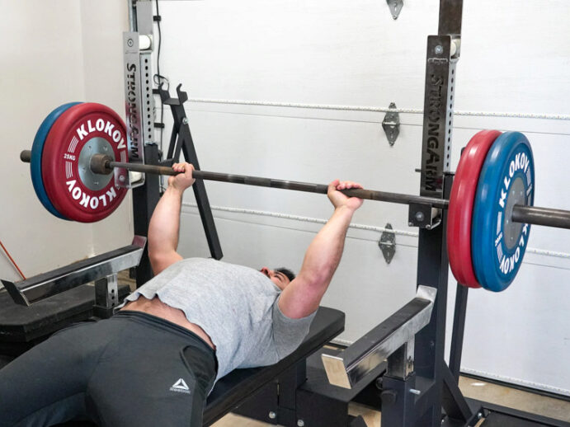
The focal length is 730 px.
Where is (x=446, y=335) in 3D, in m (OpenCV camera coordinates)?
(0.70, 0.53, 3.20)

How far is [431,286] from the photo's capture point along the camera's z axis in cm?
216

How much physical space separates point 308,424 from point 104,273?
0.90 metres

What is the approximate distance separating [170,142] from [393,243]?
114 centimetres

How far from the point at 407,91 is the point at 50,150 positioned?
1422 millimetres

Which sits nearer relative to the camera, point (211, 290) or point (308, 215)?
point (211, 290)

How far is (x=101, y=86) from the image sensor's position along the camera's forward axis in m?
3.92

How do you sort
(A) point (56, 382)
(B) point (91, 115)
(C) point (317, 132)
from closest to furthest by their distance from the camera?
(A) point (56, 382) → (B) point (91, 115) → (C) point (317, 132)

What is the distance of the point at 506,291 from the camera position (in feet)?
9.77

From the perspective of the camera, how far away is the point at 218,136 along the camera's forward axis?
140 inches

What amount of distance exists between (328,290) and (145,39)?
1445 mm

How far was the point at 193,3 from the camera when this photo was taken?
11.4 feet

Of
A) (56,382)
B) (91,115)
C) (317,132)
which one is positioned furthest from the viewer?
(317,132)

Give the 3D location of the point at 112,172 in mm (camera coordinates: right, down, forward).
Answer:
(-645, -153, 2708)

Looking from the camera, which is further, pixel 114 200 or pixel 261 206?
pixel 261 206

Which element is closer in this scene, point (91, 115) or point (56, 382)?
point (56, 382)

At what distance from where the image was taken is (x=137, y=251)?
8.77 ft

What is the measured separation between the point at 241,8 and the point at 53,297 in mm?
1584

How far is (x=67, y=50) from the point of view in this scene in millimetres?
3877

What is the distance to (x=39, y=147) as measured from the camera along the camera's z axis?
2545 mm

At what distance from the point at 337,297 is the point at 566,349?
3.24 feet

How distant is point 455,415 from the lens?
8.20 ft

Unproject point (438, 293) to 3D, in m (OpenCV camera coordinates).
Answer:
(0.45, 0.24, 2.15)
